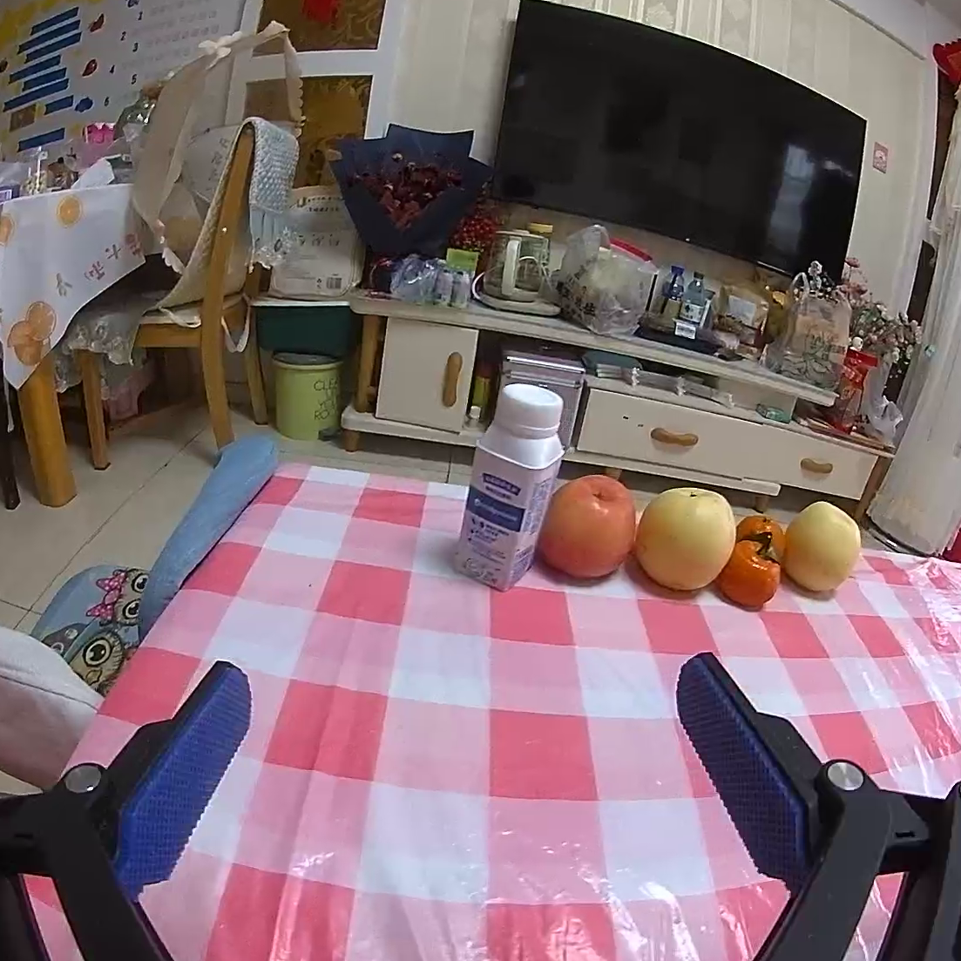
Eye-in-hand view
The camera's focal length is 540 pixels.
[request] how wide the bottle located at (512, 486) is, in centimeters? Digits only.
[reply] 5.4
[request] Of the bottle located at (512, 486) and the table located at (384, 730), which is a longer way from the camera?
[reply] bottle
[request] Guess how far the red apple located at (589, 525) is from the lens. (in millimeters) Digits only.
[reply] 369
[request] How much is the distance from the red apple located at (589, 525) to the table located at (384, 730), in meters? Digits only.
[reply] 0.199
